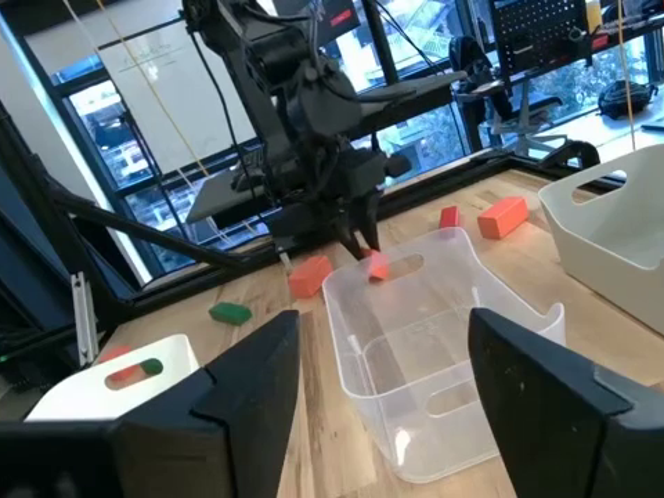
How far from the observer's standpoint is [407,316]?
0.458m

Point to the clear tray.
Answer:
(429, 361)

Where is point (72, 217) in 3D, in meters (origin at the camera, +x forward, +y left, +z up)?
(0.780, 0.443, 0.053)

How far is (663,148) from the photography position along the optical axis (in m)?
0.408

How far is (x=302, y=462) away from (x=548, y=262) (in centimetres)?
31.0

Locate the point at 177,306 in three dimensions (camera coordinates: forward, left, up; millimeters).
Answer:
(739, 250, -94)

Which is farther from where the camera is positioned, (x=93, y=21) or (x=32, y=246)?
(x=93, y=21)

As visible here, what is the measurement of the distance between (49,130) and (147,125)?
62.2 cm

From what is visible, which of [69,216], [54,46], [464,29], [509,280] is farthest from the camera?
[54,46]

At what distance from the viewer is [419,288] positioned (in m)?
0.454

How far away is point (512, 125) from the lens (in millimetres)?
3184

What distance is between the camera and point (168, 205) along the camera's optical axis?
354.3cm

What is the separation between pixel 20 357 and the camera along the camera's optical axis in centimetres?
77.3

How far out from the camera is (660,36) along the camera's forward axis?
316.9 cm

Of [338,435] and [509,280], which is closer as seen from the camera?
[338,435]

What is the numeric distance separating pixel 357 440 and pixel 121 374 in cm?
24.7

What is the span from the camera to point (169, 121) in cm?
332.6

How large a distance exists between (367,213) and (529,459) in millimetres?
471
